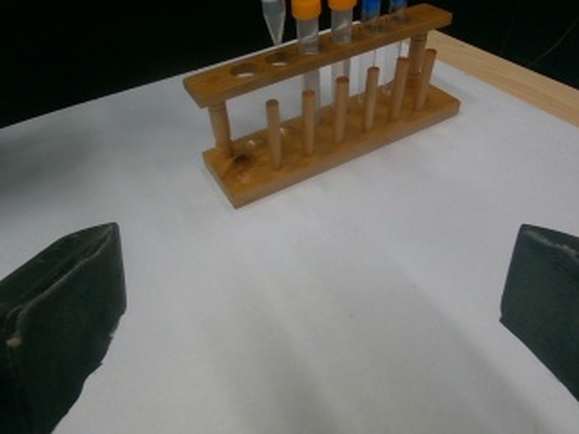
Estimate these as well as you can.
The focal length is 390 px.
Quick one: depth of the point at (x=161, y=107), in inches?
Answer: 16.8in
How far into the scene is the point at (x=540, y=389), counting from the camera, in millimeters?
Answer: 210mm
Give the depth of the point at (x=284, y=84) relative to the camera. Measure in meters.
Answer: 0.441m
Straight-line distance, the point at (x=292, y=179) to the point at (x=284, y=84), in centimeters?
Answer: 16.7cm
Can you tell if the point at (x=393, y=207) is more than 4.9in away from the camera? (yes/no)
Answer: yes
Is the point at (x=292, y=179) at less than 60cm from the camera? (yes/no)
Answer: yes
